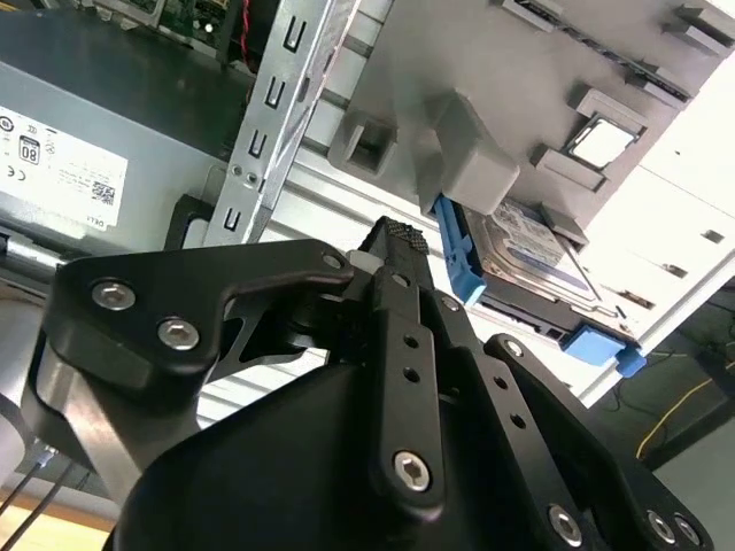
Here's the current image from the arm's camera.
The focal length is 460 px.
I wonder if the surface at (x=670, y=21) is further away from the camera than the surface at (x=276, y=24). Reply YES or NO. YES
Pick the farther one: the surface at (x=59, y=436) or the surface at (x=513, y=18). the surface at (x=513, y=18)
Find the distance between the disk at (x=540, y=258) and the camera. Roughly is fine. 11 in
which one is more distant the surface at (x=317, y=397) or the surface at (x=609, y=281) the surface at (x=609, y=281)
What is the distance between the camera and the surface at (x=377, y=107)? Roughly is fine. 13 in
